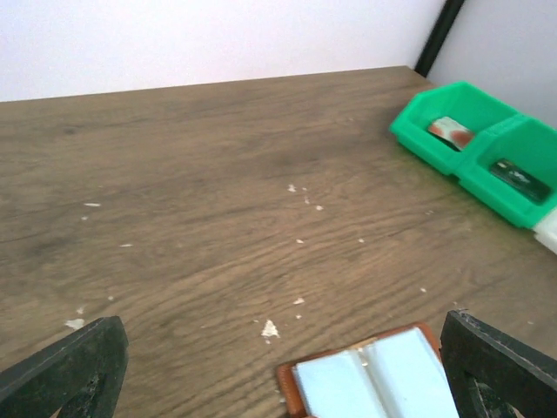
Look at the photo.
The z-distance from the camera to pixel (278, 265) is 35.8 cm.
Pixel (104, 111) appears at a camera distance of 49.1 cm.
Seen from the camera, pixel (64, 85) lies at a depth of 49.2 cm.
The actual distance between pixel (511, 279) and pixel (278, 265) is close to 28.1 cm.
